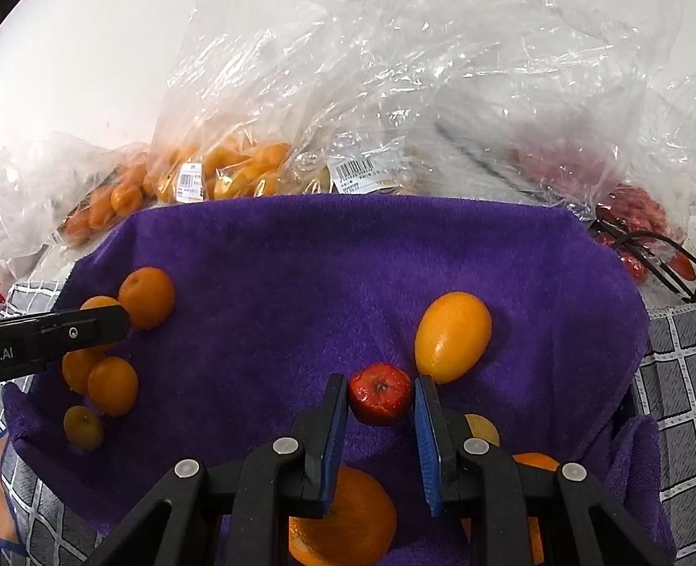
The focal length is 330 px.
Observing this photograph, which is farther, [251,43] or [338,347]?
[251,43]

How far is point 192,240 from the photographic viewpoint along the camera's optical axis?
0.216 metres

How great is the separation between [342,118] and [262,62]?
98 millimetres

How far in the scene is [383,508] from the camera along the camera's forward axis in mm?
88

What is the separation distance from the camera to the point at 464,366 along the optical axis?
0.127m

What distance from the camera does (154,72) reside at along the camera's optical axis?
27.4 cm

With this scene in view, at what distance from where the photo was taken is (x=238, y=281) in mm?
200

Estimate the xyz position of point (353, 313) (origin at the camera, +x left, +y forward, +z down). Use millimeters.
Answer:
(-3, 170, 16)

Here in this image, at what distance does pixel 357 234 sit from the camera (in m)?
0.192

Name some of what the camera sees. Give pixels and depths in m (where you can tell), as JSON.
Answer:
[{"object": "oval yellow-orange fruit", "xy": [454, 336], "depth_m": 0.126}, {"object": "small red fruit", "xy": [380, 394], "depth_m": 0.107}, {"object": "towel", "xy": [322, 259], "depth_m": 0.198}, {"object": "big orange", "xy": [346, 524], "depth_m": 0.080}, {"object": "black cable", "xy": [655, 254]}]

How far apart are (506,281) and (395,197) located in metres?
0.079

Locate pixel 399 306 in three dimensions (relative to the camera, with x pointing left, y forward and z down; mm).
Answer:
(-27, 168, 12)

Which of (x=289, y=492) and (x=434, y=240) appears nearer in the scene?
(x=289, y=492)

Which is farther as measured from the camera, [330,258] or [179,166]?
[179,166]

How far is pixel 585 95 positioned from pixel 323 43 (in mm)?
184

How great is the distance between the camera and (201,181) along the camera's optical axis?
9.69 inches

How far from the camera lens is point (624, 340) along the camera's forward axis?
0.104 meters

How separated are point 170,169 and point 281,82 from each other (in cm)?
15.2
